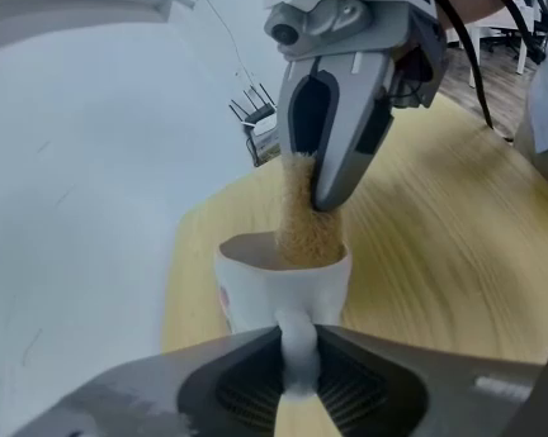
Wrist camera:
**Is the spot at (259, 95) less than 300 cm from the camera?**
yes

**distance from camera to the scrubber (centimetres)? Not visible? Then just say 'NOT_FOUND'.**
From the lens, the scrubber is about 13.4 cm away.

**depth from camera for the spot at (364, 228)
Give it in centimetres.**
In camera coordinates, the spot at (364, 228) has a depth of 20.4 cm.

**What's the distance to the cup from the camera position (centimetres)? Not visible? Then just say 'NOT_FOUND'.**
The cup lies at roughly 11.1 cm from the camera.

